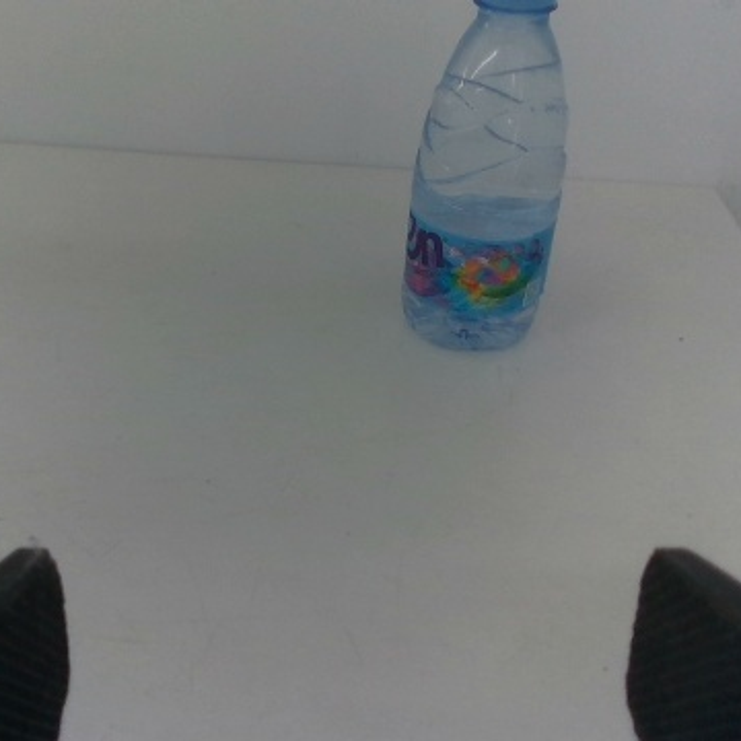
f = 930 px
**Question:** How far would the fingers have to move in a straight line to touch the bottle at (490, 163) in centimetres? Leave out the unit.
**Answer:** 30.1

